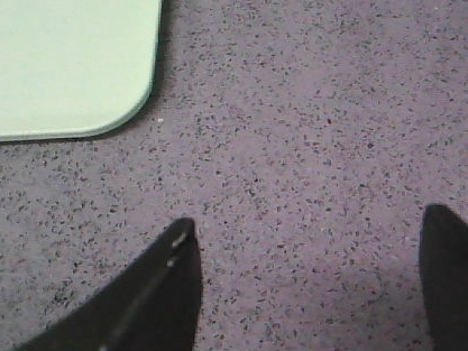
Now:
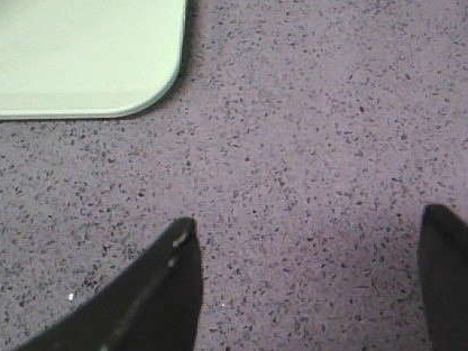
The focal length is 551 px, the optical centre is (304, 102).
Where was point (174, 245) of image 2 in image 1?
on the gripper
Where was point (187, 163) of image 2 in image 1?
[159, 178]
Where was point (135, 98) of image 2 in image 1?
[108, 116]
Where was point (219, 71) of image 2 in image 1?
[191, 90]
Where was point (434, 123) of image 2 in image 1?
[399, 132]
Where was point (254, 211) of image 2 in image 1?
[225, 222]
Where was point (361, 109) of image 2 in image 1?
[329, 121]
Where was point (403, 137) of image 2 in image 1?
[370, 145]
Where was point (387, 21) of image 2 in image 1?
[352, 40]
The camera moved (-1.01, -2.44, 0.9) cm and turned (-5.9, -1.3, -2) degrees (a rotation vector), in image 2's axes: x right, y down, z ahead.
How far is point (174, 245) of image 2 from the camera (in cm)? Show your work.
Same point in image 1: it moves with the camera, so can't triangulate
Depth: about 9.8 cm
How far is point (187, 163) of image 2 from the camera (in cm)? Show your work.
Same point in image 1: (159, 178)
Lens distortion: small
Corrected for the turn = (159, 178) rotated by (5.9, 1.3, 2) degrees = (172, 116)
Shift in y = 116 - 163 = -47 px
Pixels from centre = 116 - 102 = 14 px
Depth = (focal length * move down - pixels from centre * move ahead) / shift = (551 * (-2.44) - 14 * 0.9) / (-47) = (-1344.44 - 12.6) / (-47) = -1357.04 / (-47) = 28.9 cm
